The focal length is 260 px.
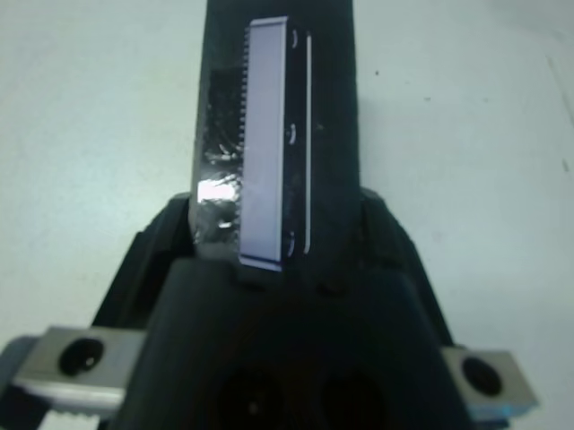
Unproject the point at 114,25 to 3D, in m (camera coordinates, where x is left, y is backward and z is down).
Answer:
(0.085, -0.139, -0.102)

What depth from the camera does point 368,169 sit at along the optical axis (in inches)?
5.26

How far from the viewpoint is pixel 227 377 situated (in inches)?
1.68

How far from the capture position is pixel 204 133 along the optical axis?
92mm

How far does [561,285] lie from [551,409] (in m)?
0.063

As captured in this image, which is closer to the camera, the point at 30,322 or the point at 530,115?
the point at 30,322

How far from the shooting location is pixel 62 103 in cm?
12.9

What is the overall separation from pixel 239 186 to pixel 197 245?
0.077ft

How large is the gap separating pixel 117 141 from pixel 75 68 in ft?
0.154

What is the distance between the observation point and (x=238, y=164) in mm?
89

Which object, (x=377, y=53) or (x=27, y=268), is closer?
(x=27, y=268)

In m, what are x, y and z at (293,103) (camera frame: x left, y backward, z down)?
(-0.007, -0.090, -0.039)

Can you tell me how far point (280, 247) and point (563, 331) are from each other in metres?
0.162

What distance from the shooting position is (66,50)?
0.134 metres

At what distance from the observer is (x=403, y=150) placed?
136 millimetres

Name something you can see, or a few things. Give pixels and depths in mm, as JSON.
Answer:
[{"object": "box", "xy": [327, 134], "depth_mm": 90}]

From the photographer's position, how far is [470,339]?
0.407 feet

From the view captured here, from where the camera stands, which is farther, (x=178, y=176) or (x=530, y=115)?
(x=530, y=115)
